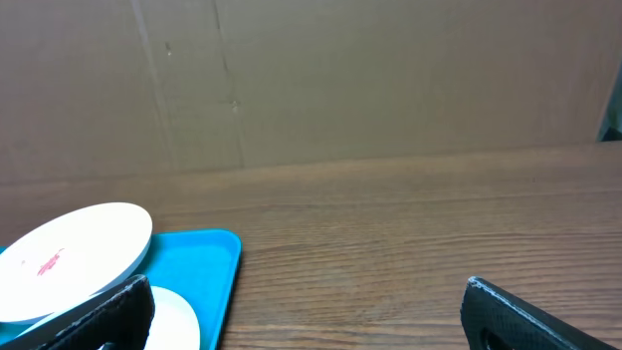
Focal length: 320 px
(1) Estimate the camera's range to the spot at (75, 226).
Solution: approximately 442 mm
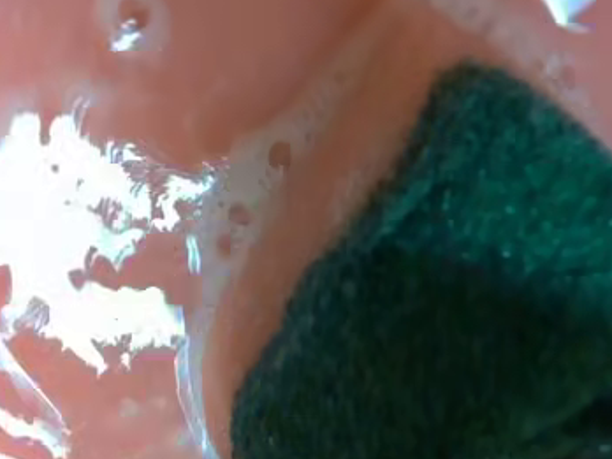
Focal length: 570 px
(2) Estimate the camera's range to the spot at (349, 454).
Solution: approximately 74 mm
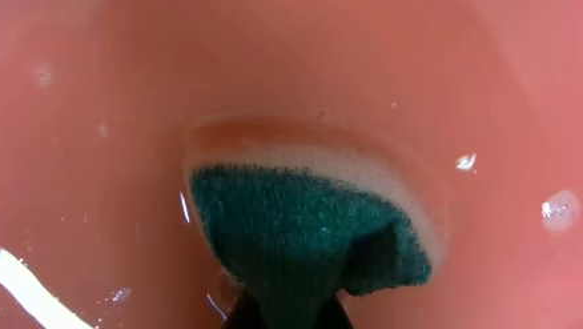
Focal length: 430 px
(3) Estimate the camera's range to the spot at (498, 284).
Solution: approximately 99 mm
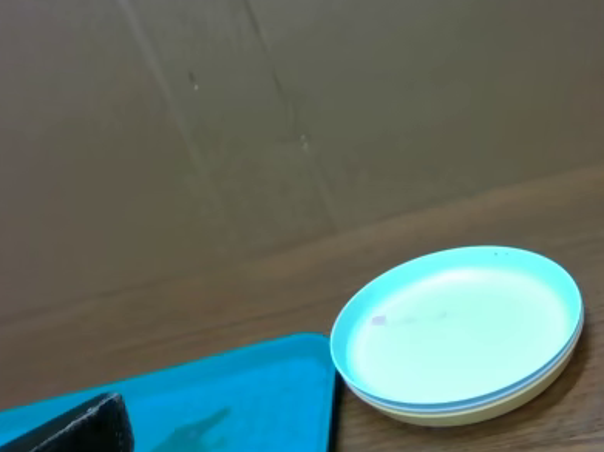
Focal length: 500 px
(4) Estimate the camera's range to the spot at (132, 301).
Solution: approximately 716 mm
